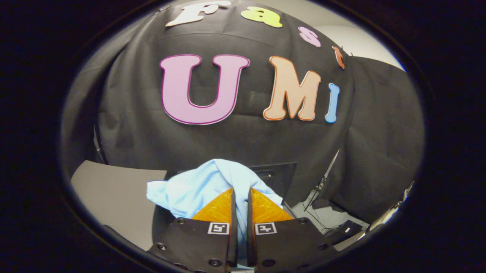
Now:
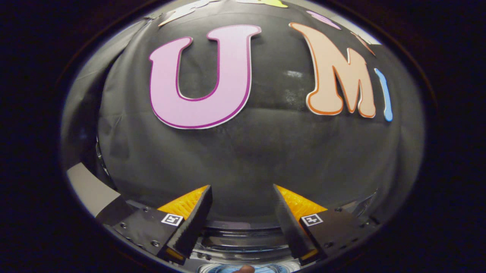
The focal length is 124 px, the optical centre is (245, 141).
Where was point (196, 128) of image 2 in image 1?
[199, 124]
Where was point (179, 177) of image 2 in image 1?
[181, 158]
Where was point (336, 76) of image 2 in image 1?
[285, 97]
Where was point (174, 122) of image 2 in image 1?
[183, 119]
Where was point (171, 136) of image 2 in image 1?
[179, 129]
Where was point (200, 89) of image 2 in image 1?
[204, 99]
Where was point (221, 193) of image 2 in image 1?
hidden
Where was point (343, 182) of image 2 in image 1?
[288, 160]
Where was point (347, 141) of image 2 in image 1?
[288, 134]
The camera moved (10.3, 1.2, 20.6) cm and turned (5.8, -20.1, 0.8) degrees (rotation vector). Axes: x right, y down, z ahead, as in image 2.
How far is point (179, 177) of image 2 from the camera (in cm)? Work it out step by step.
Same point in image 1: (181, 158)
Lens distortion: too large to triangulate
Depth ≈ 31.9 cm
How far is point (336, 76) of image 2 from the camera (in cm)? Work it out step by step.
Same point in image 1: (285, 97)
Lens distortion: too large to triangulate
Depth ≈ 19.5 cm
